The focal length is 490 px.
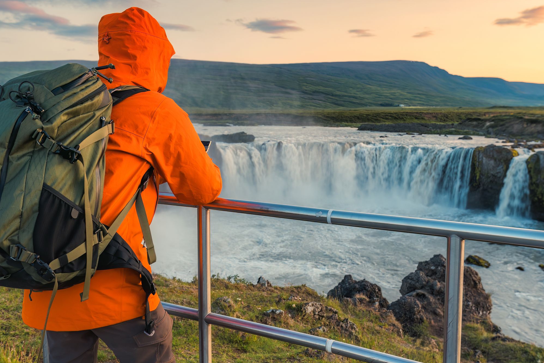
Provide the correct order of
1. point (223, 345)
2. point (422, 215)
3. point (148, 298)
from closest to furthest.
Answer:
point (148, 298)
point (223, 345)
point (422, 215)

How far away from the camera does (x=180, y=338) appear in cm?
566

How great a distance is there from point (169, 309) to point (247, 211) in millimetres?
595

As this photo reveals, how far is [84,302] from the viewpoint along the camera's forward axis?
159 cm

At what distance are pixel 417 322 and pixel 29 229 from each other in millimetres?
9059

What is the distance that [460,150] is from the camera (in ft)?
95.3

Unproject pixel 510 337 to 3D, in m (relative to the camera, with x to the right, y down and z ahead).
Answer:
(5.26, 3.42, 10.76)

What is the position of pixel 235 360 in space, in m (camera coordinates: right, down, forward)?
(-0.36, 1.80, 4.90)

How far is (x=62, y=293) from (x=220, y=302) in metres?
5.70

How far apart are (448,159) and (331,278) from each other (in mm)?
16794

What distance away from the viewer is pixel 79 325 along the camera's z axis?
1571 millimetres

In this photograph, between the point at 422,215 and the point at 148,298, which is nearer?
the point at 148,298

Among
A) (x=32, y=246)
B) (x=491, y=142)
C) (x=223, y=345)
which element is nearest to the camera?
(x=32, y=246)

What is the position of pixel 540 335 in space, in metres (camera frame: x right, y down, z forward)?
(6.72, 3.84, 12.23)

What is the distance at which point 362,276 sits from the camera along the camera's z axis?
16.0 m

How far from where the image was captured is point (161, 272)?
16076 millimetres

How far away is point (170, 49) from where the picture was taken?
1.88 metres

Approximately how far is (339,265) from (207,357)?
1584cm

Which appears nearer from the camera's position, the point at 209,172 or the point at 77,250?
the point at 77,250

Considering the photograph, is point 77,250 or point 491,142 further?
point 491,142

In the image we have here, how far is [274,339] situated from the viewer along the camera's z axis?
1846 mm

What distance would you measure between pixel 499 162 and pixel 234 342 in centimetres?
2707

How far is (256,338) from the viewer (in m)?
5.87
